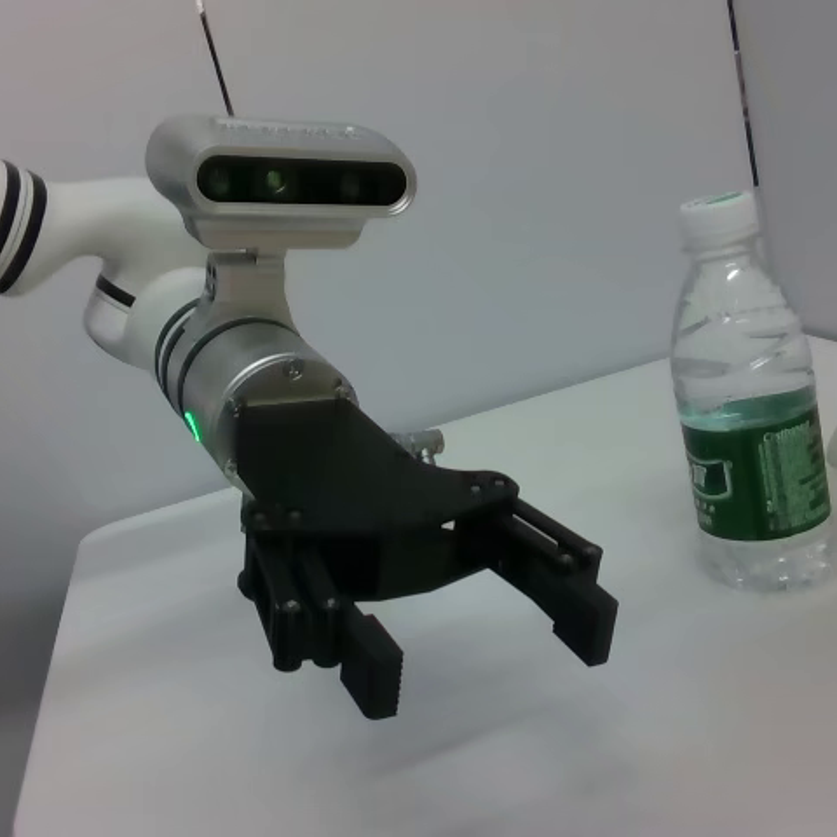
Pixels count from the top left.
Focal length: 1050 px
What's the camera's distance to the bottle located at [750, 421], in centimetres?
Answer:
Around 46.2 cm.
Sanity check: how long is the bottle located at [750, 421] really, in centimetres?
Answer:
It comes to about 17.9 cm.
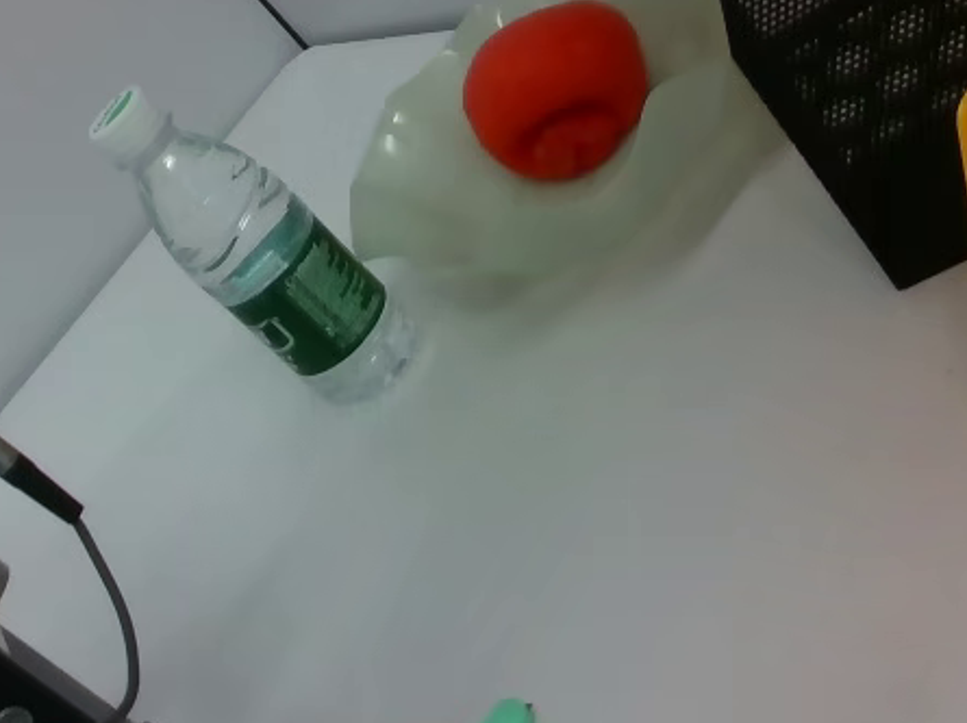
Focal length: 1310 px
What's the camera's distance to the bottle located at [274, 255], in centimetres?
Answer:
Around 58.2 cm.
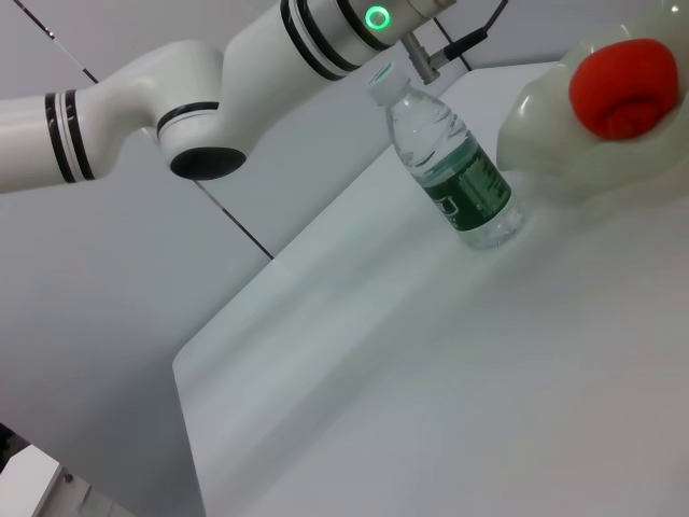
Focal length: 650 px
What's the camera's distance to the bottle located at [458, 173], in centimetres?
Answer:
Around 53.5 cm.
